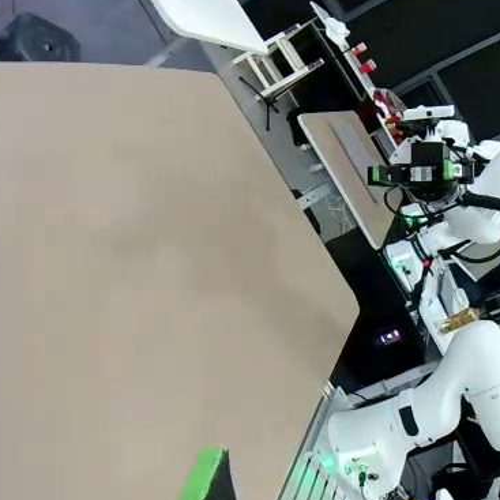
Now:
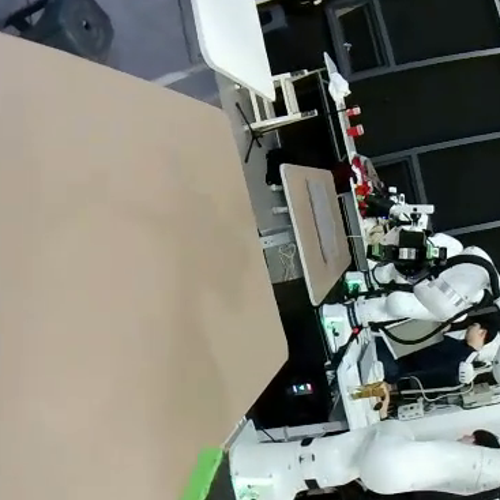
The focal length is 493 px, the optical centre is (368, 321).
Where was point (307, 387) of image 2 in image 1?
[394, 334]
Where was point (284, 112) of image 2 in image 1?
[289, 70]
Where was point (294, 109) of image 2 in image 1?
[299, 65]
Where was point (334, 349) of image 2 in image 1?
[410, 288]
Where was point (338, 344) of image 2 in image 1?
[413, 281]
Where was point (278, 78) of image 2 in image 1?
[273, 40]
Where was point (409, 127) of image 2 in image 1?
[420, 48]
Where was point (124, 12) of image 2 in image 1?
[93, 28]
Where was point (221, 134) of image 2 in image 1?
[214, 97]
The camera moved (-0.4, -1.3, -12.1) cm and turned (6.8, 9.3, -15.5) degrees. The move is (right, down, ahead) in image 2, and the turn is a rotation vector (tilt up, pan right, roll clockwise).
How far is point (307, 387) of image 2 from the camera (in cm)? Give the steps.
In image 1: (394, 334)
Lens distortion: small
Corrected for the turn = (394, 334) rotated by (-6.8, -9.3, 15.5) degrees = (302, 388)
Disparity in x = 302 - 307 = -5 px, too small to triangulate
Estimated depth ≈ 308.2 cm
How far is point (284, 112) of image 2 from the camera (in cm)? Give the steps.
In image 1: (289, 70)
Lens distortion: too large to triangulate
Estimated depth ≈ 408.5 cm
